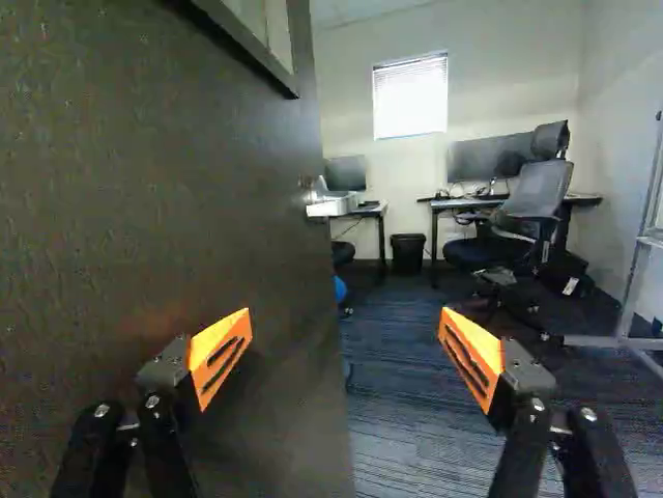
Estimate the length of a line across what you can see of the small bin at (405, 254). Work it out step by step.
Physical span ~ 31.6 cm
Edges: (393, 254), (423, 254)
Span in pixels = 423 - 393 = 30 px
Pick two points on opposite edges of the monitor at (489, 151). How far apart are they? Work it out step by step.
Physical span ~ 34.3 cm
Edges: (487, 138), (493, 176)
Span in pixels = sqrt((493 - 487)**2 + (176 - 138)**2) = 38 px
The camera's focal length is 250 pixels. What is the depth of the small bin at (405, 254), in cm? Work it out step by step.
Distance from the camera = focal length * physical span / span in pixels = 250 * 31.6 / 30 = 263.3 cm
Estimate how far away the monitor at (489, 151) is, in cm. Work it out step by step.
Distance from the camera = focal length * physical span / span in pixels = 250 * 34.3 / 38 = 225.7 cm
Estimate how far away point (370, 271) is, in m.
2.817
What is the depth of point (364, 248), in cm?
301.5
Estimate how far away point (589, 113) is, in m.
1.906
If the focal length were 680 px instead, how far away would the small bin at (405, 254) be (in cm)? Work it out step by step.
Distance from the camera = focal length * physical span / span in pixels = 680 * 31.6 / 30 = 716.3 cm
